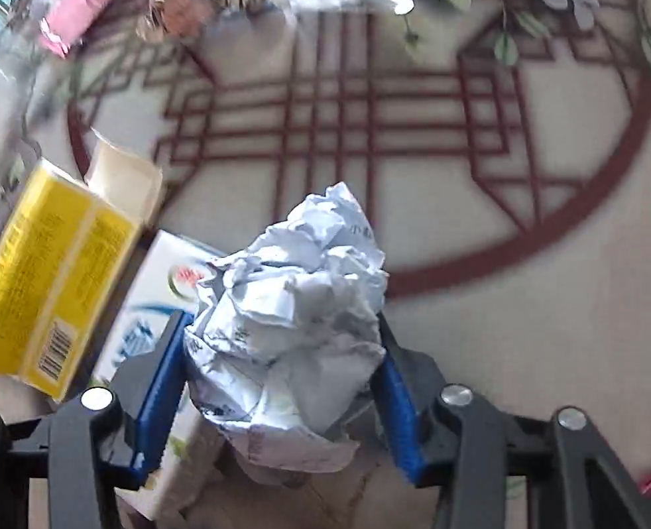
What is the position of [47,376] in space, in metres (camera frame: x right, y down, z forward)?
(-0.139, 0.063, 0.169)

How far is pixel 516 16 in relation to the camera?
0.18 m

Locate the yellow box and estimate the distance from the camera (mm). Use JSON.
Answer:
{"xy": [55, 291], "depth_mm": 165}

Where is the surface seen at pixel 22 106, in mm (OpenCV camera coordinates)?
(-262, -132, 264)

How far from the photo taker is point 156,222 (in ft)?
0.66

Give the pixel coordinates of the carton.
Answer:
[155,327]

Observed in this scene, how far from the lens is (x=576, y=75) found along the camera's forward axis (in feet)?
0.56

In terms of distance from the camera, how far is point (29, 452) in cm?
6.0

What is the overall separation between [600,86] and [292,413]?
0.696 ft

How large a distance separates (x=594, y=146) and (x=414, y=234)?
103 mm

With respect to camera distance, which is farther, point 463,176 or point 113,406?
point 463,176

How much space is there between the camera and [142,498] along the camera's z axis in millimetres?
127

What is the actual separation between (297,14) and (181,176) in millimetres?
123

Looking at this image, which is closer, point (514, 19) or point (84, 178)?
point (514, 19)

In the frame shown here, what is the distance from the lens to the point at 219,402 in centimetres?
9.6

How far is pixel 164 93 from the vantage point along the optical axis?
0.22 m

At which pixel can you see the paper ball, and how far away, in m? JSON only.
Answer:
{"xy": [294, 324], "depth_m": 0.091}

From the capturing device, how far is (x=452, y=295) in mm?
163

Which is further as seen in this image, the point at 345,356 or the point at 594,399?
the point at 594,399

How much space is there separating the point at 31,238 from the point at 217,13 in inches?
6.52
